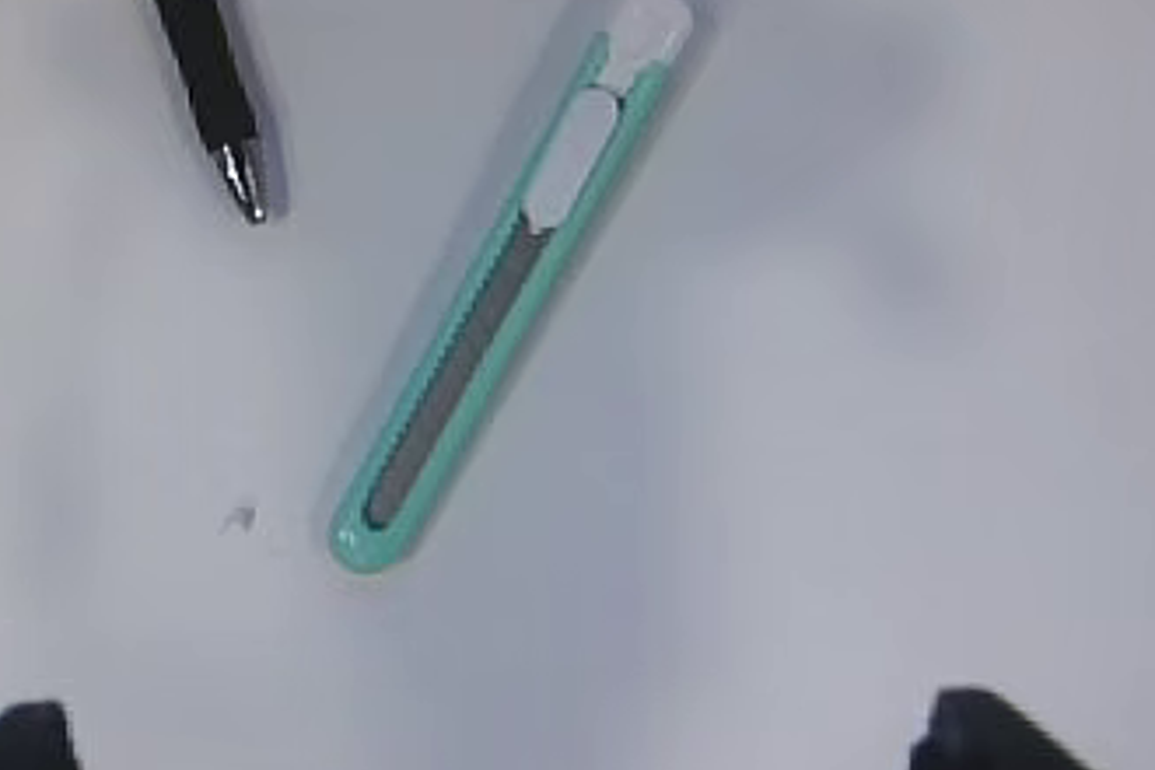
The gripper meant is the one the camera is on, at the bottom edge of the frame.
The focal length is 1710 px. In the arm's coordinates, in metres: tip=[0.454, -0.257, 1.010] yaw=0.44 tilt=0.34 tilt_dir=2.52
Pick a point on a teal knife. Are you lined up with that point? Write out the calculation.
Teal knife: at (516, 288)
Where the gripper would land: (656, 371)
Offset right in the image ≈ -0.026 m
Offset up in the image ≈ 0.017 m
Image right, in the arm's axes = (cos(yaw), sin(yaw)) = (cos(0.44), sin(0.44)) = (0.905, 0.426)
Image up, in the arm's axes = (-sin(yaw), cos(yaw)) = (-0.426, 0.905)
Move = offset right * image right + offset up * image up = -0.026 * (0.905, 0.426) + 0.017 * (-0.426, 0.905) = (-0.031, 0.004) m
New position = tip + move = (0.454, -0.257) + (-0.031, 0.004) = (0.423, -0.253) m
Distance to move = sqrt((-0.031)^2 + 0.004^2) = 0.031 m
Lined up (within 0.02 m)? 0.031 >= 0.02, so no
